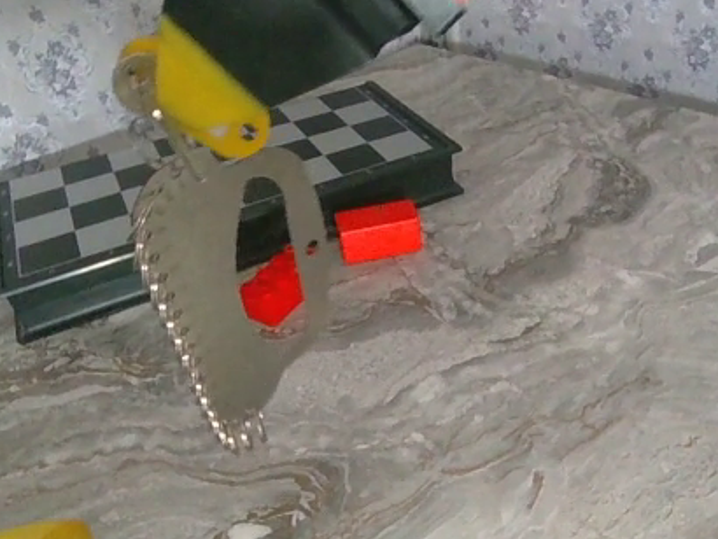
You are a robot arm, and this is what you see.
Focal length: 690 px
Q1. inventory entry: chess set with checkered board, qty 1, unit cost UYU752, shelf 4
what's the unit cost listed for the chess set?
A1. UYU752

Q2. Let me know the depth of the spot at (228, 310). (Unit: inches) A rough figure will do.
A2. 10 inches

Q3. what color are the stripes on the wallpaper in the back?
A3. the wallpaper isn't striped, it has a floral pattern.

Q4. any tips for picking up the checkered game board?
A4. grip it firmly by its raised edge and keep it level so it doesn't tip or fall open.

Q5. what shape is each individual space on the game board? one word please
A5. square

